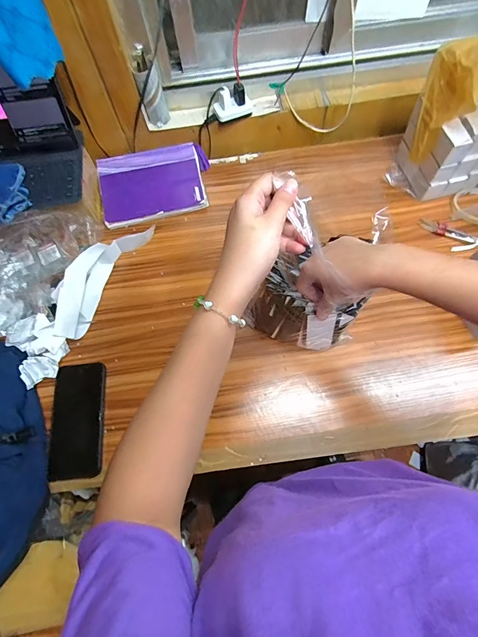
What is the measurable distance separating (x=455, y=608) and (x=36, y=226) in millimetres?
630

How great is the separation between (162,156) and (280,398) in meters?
0.539

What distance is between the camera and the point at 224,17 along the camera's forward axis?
61.6 centimetres

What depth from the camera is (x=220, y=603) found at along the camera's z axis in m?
0.219

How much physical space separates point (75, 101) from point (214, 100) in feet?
0.812

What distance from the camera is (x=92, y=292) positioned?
63.8cm

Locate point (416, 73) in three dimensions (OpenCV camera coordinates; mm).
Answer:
(356, -493, 701)

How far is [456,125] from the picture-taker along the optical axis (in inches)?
22.34

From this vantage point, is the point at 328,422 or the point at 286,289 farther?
the point at 328,422

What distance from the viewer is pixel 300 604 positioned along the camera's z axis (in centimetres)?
19.8

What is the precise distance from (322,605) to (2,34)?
628 millimetres

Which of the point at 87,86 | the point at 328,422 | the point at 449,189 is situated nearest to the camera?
the point at 328,422

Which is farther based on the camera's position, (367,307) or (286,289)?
(367,307)

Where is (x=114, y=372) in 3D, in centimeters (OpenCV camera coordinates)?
(-20.6, 9.0, 58.0)

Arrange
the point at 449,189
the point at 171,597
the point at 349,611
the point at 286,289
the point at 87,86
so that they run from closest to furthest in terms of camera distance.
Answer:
the point at 349,611 → the point at 171,597 → the point at 286,289 → the point at 87,86 → the point at 449,189

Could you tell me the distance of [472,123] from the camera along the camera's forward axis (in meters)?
0.583

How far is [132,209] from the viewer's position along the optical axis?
69.8 cm

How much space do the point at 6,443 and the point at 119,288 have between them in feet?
0.968

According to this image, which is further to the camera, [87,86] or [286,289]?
[87,86]

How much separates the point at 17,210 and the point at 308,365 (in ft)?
1.738

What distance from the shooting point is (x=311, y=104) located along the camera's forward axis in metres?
0.694

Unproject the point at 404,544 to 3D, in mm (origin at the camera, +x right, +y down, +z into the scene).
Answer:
(108, 148, 228)

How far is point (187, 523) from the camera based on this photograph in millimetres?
1257
